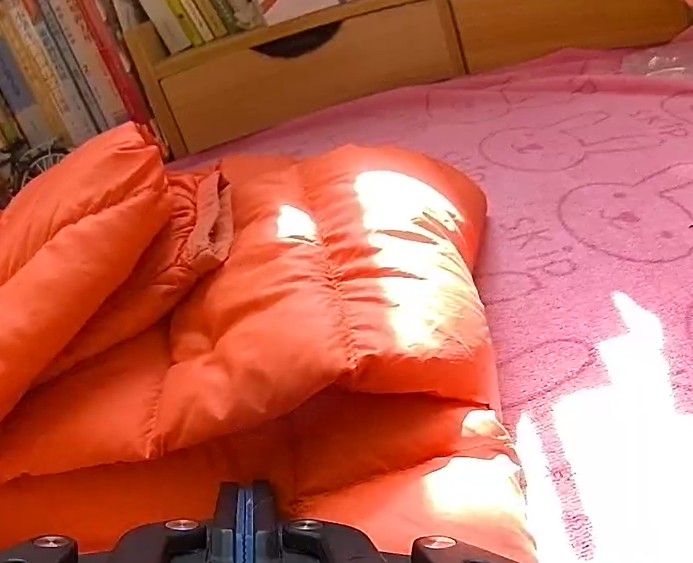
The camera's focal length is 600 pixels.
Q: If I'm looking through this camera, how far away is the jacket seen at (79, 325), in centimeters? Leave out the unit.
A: 16.5
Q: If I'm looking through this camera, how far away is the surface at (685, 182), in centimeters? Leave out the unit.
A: 26.1
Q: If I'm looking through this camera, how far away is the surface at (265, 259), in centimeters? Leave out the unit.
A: 18.8
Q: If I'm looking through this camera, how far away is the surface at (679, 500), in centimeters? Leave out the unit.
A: 13.0
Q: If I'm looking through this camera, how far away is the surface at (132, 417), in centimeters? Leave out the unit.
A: 16.1
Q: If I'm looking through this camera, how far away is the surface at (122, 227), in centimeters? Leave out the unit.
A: 17.9
